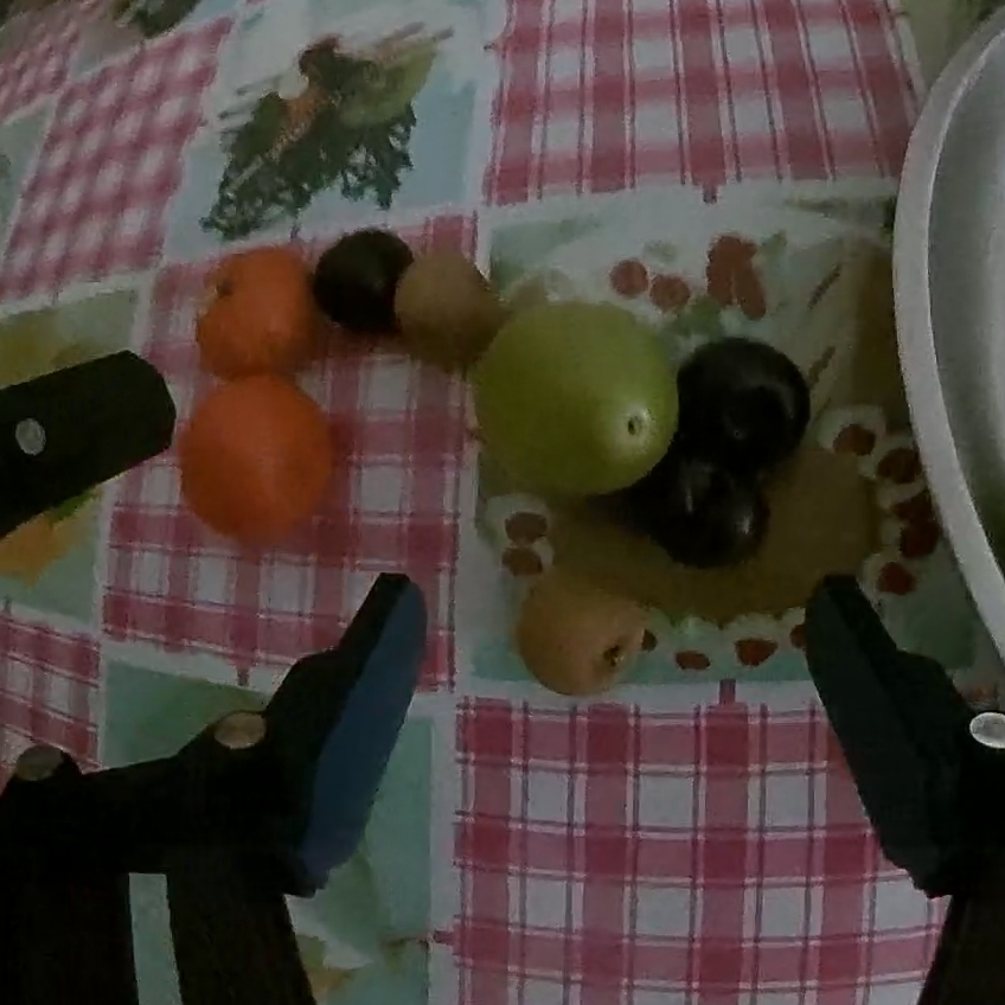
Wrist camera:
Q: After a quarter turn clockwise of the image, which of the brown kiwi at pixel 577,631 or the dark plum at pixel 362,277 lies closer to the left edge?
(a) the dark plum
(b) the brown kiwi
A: (b)
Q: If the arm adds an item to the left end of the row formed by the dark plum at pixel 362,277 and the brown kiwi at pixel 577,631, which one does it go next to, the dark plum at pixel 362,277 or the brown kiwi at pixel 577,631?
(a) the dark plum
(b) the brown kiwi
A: (a)
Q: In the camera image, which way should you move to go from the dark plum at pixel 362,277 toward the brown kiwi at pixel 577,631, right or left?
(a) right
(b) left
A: (a)
